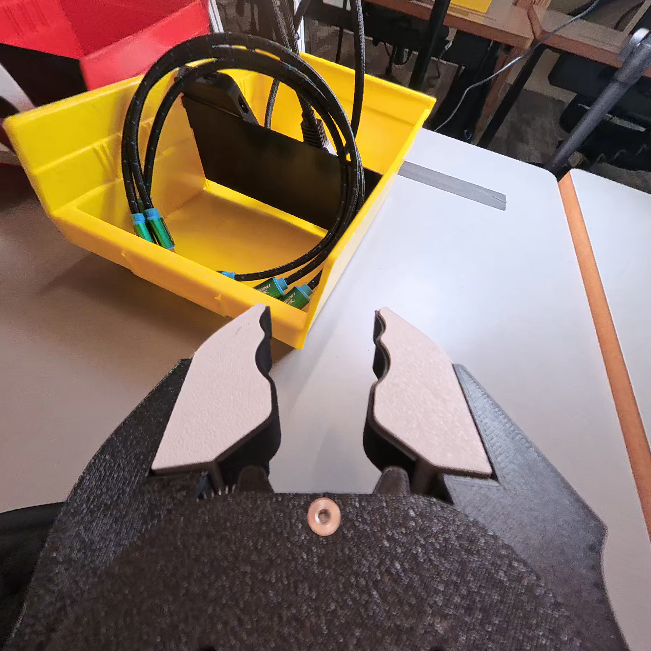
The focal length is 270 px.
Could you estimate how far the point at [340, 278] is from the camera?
Depth: 26.9 centimetres.
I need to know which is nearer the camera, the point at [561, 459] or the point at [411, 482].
The point at [411, 482] is nearer the lens.
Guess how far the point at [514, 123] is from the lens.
It's 259.4 centimetres away.
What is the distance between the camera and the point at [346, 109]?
It's 31.7 centimetres away.
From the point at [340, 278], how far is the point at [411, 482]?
Approximately 21.9 centimetres.
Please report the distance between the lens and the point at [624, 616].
I'd say 16.0 centimetres.
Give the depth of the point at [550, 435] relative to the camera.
Roughly 21.4 centimetres from the viewpoint.
